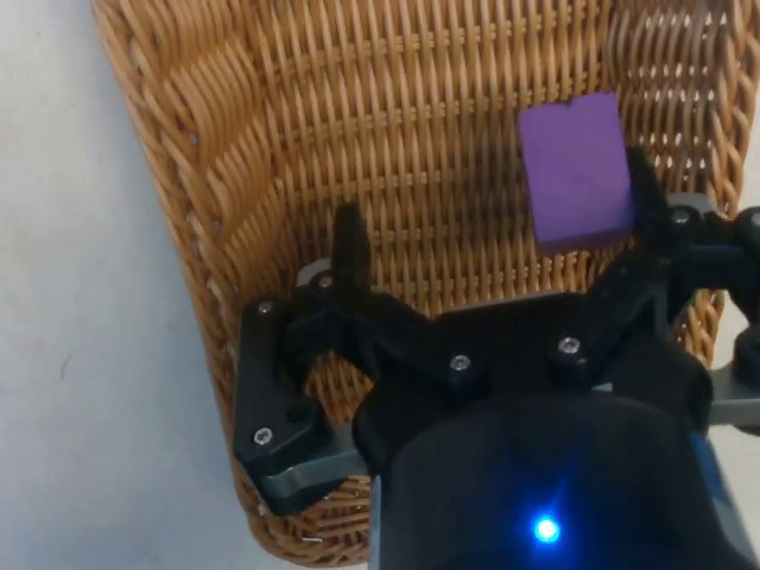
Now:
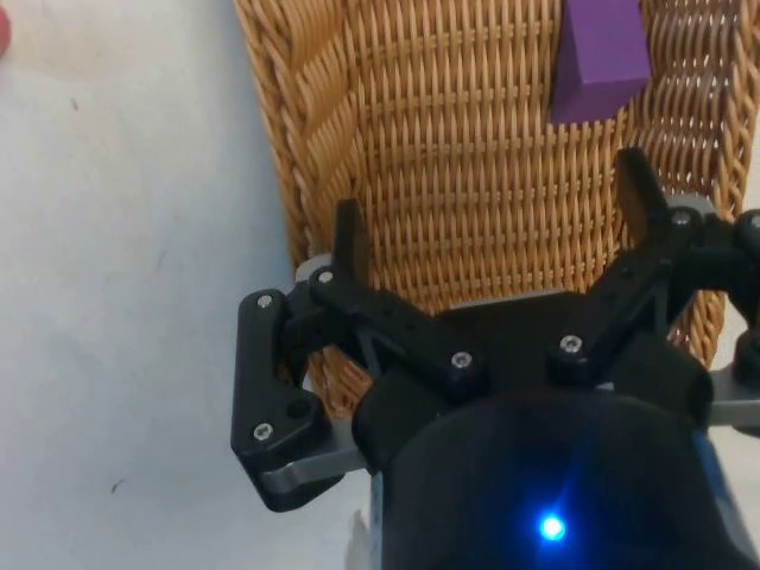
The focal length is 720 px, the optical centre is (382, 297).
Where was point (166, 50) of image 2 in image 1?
[55, 137]
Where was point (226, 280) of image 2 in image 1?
[142, 386]
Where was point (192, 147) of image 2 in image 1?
[94, 243]
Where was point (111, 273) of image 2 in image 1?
[4, 385]
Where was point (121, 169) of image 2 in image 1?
[9, 270]
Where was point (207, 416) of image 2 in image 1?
[129, 531]
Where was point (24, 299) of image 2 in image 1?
out of view
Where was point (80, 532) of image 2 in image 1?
out of view
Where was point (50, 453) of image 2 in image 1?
out of view
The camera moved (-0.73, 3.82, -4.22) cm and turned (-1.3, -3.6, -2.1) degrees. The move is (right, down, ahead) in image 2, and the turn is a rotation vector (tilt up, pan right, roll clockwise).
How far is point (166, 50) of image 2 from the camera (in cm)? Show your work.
Same point in image 1: (55, 137)
Lens distortion: small
With the camera's turn undone = (55, 137) rotated by (1.3, 3.6, 2.1) degrees = (113, 113)
Shift in y = 113 - 50 = 63 px
Pixels from centre = 113 - 297 = -184 px
Depth = (focal length · move down - pixels from centre · move ahead) / shift = (720 · 3.82 - (-184) · (-4.22)) / 63 = (2750.4 - 776.48) / 63 = 1973.92 / 63 = 31.3 cm
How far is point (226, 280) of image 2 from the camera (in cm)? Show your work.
Same point in image 1: (142, 386)
Lens distortion: small
With the camera's turn undone = (142, 386) rotated by (1.3, 3.6, 2.1) degrees = (189, 360)
Shift in y = 360 - 280 = 80 px
Pixels from centre = 360 - 297 = 63 px
Depth = (focal length · move down - pixels from centre · move ahead) / shift = (720 · 3.82 - 63 · (-4.22)) / 80 = (2750.4 - (-265.86)) / 80 = 3016.26 / 80 = 37.7 cm
